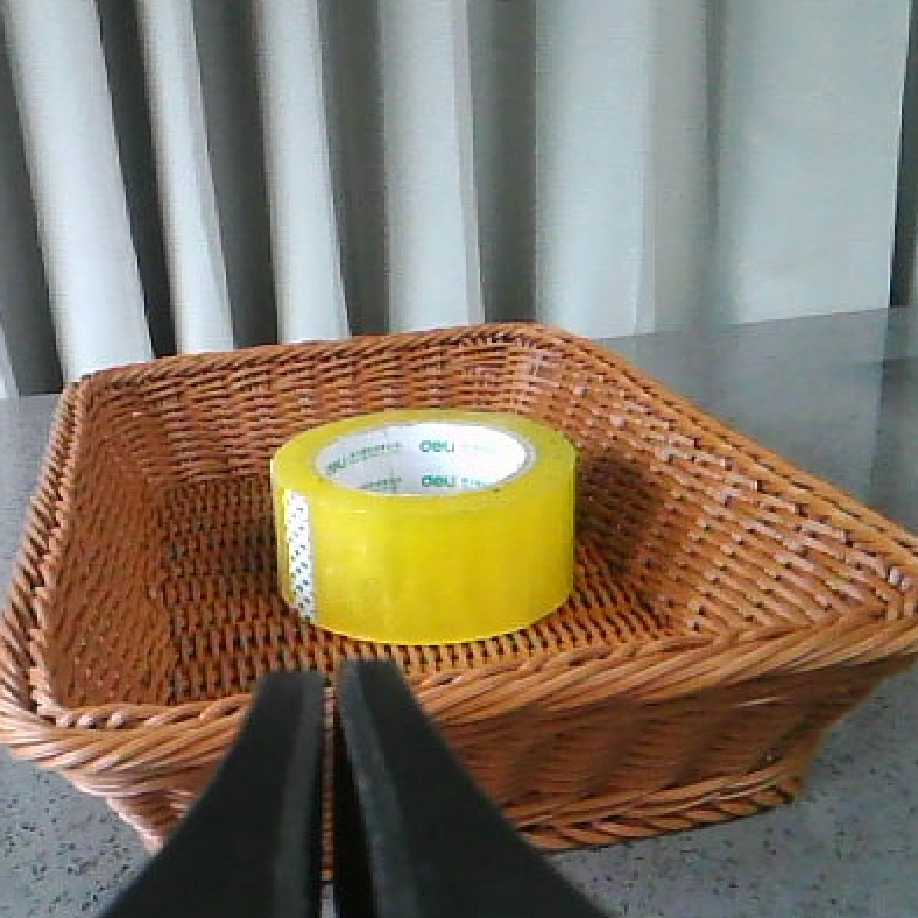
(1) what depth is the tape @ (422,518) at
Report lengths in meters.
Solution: Its depth is about 0.361 meters.
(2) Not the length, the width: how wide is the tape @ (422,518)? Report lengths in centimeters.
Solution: I'd put it at 10.1 centimeters.
